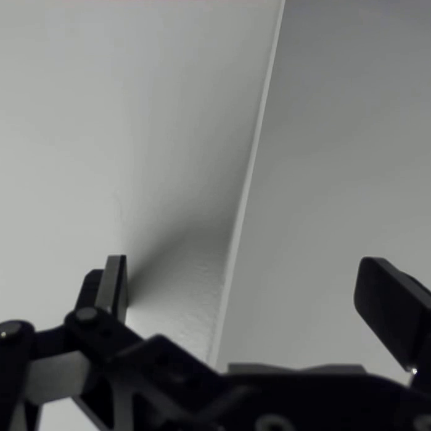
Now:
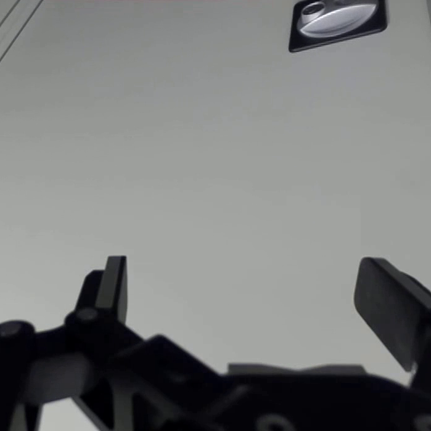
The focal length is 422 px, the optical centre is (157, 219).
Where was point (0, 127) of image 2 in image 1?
out of view
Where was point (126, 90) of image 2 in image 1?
out of view
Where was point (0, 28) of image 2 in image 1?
out of view
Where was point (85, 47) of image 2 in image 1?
out of view
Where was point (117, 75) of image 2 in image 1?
out of view
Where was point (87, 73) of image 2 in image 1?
out of view
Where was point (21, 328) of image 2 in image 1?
on the gripper
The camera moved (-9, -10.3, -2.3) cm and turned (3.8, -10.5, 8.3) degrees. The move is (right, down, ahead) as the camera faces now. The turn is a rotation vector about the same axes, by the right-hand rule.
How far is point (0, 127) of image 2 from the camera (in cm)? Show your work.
Match in image 1: out of view, so can't triangulate
Depth ≈ 65.8 cm
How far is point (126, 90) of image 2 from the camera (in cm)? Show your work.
Match in image 1: out of view, so can't triangulate
Depth ≈ 70.3 cm
